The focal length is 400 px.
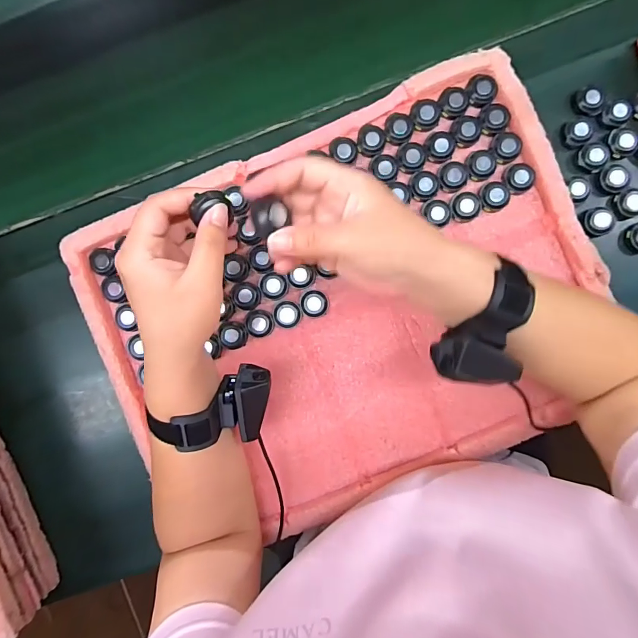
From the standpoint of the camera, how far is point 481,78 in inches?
16.12

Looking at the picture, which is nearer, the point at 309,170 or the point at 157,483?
the point at 309,170

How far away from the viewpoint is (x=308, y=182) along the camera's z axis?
0.26 m

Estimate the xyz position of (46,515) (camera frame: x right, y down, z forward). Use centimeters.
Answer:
(-30.5, 22.0, 45.3)

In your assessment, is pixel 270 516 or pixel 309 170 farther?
pixel 270 516

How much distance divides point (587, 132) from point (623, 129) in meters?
0.04

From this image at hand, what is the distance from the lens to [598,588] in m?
0.22

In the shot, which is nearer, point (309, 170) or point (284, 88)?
point (309, 170)

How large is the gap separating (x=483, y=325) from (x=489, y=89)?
0.897ft

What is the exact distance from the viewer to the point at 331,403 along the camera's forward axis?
0.43 metres

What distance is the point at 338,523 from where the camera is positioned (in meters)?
0.35

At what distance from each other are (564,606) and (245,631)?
0.20 metres

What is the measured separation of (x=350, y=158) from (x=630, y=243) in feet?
1.01

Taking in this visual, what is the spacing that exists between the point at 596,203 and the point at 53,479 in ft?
2.17

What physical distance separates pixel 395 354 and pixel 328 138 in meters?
0.23

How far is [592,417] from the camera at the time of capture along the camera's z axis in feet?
1.06

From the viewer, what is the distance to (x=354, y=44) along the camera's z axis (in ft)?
1.52

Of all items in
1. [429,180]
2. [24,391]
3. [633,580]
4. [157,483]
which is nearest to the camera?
[633,580]

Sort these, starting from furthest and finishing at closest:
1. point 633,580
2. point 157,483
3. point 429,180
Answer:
point 429,180 > point 157,483 > point 633,580

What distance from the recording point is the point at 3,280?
0.46 m

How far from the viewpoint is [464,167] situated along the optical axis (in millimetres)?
411

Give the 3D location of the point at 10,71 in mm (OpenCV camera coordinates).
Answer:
(-371, -297, 486)

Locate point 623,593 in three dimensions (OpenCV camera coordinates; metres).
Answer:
(0.155, 0.140, 0.206)
